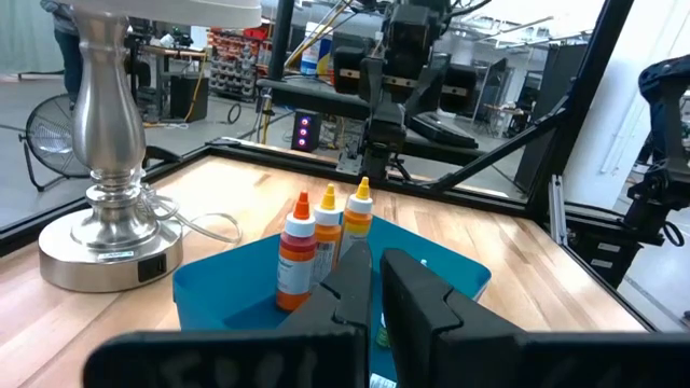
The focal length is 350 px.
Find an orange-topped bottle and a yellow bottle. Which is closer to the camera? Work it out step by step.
Orange-topped bottle: at (298, 240), depth: about 33.1 cm
Yellow bottle: at (358, 217), depth: about 39.1 cm
Depths: 33.1 < 39.1
Closer to the camera: orange-topped bottle
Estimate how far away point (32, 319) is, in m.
0.328
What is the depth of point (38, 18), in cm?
370.1
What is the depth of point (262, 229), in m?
0.590
